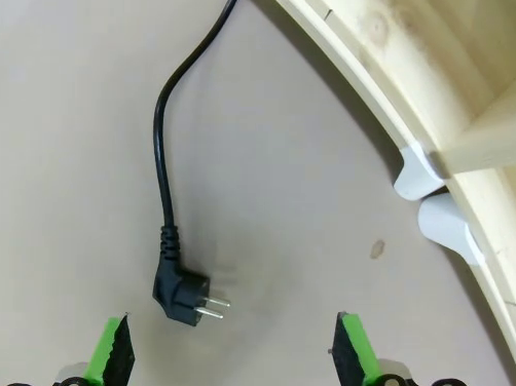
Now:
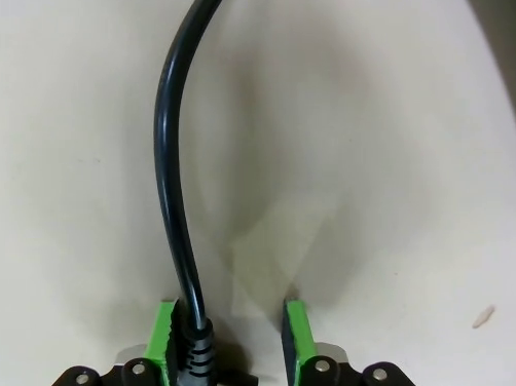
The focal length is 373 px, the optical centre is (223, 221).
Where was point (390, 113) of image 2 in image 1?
[270, 123]
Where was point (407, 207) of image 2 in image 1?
[290, 171]
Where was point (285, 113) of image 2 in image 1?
[217, 128]
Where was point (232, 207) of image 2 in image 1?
[195, 175]
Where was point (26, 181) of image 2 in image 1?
[88, 166]
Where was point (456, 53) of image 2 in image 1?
[303, 90]
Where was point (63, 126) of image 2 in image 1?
[112, 138]
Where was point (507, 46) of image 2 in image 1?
[335, 80]
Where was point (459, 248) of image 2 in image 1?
[334, 195]
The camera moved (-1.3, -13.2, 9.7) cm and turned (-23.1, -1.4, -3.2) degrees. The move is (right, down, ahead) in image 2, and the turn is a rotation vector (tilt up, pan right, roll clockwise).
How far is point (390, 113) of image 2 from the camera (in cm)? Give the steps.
In image 1: (270, 123)
Lens distortion: too large to triangulate
Depth by eye ≈ 12.2 cm
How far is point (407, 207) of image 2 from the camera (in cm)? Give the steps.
In image 1: (290, 171)
Lens distortion: too large to triangulate
Depth by eye ≈ 13.7 cm
